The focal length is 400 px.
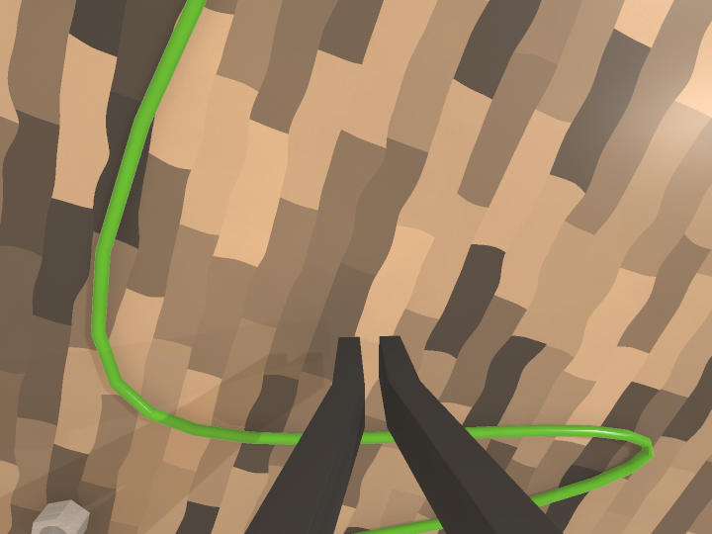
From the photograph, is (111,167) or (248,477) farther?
(248,477)

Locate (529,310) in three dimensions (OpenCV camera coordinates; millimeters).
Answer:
(73, 18, 168)

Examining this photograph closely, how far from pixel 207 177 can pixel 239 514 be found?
16.3cm

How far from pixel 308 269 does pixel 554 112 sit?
0.109 meters

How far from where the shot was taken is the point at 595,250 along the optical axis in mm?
161

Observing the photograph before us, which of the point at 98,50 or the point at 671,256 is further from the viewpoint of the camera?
the point at 671,256

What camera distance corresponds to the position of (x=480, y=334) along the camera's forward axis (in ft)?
0.560

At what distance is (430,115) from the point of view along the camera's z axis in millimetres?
143

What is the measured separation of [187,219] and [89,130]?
44 millimetres

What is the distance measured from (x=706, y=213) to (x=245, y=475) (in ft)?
0.749

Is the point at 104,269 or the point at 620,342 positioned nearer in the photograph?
the point at 104,269

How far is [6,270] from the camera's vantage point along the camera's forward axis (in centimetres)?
15.5

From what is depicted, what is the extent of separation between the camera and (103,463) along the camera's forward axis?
7.24 inches

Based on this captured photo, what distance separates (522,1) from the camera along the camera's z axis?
0.437ft

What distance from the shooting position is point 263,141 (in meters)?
0.144

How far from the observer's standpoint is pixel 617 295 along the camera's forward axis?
16.7 cm

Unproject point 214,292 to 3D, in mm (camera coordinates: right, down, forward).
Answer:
(-57, 10, 160)
